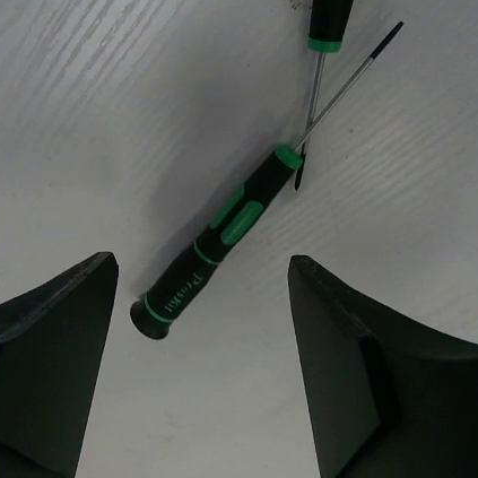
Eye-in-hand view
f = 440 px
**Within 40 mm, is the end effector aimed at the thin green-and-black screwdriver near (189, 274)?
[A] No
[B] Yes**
[B]

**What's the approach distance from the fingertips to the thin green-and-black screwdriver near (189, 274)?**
6 mm

